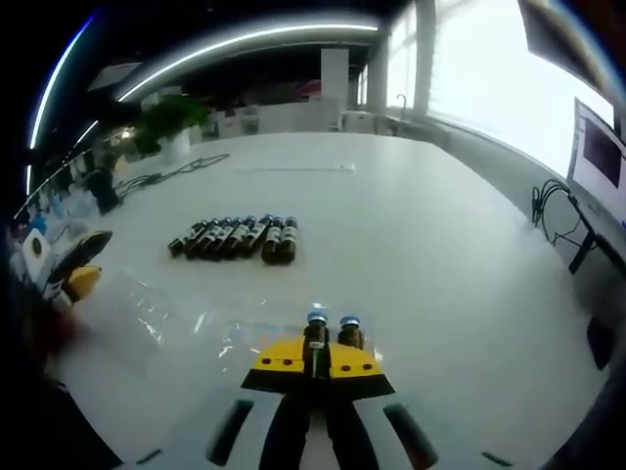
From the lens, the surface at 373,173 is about 44cm away.
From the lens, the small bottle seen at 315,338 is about 11cm away.
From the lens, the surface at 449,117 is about 126cm away.
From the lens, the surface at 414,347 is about 14cm away.
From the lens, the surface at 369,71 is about 363cm away.
